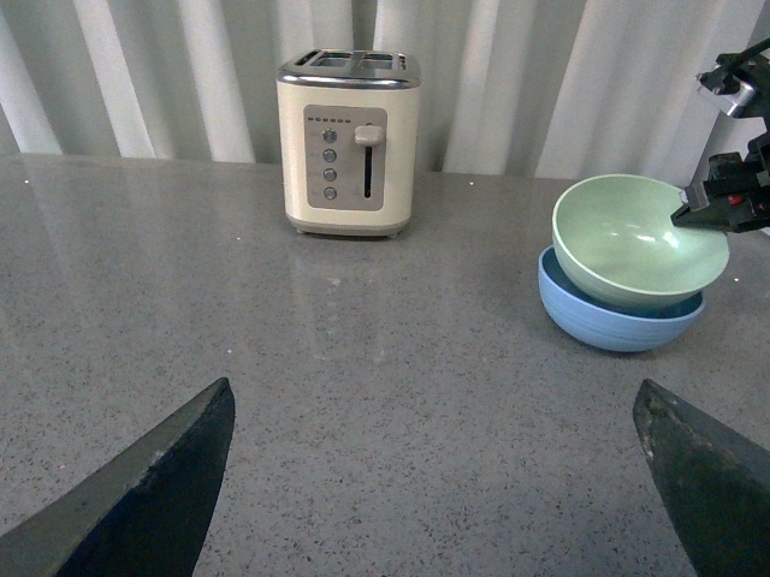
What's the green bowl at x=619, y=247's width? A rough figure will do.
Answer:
about 0.14 m
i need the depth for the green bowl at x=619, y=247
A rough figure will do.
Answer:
about 0.45 m
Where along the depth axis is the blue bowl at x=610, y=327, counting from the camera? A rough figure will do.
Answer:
about 0.36 m
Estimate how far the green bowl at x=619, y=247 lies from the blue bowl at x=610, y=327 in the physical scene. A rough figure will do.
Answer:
about 0.12 m
